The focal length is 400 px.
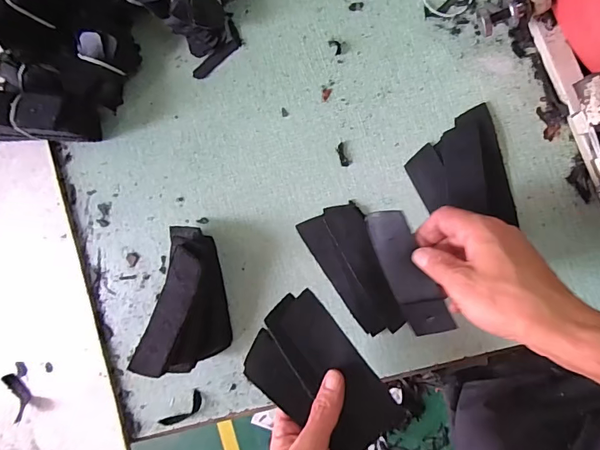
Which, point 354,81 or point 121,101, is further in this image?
point 121,101

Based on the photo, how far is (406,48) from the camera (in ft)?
1.200

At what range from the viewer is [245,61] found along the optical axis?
41.6 centimetres

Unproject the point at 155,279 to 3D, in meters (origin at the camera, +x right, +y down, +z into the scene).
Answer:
(-0.151, 0.056, 0.466)

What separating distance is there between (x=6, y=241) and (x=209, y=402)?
28.8 centimetres

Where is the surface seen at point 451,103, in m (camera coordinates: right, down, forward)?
(0.146, -0.117, 0.356)

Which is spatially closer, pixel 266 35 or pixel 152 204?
pixel 266 35

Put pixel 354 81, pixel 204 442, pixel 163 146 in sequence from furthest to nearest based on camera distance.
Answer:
pixel 204 442
pixel 163 146
pixel 354 81

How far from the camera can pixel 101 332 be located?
47.6 centimetres

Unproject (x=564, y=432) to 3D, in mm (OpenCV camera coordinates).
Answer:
(226, 177, 326)

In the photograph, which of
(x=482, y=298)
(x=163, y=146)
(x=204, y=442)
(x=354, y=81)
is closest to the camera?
(x=482, y=298)

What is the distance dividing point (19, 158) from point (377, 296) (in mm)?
415

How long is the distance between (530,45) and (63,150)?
0.501 m

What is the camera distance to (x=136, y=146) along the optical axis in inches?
18.02

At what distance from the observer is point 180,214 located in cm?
44.7

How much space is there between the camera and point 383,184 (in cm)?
38.2

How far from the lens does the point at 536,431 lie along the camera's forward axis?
33.5 centimetres

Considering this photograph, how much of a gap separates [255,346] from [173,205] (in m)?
0.183

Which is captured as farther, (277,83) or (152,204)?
(152,204)

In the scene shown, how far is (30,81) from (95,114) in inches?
2.80

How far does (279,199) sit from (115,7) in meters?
0.258

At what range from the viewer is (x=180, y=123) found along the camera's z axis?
1.446 feet

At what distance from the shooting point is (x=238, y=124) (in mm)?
423
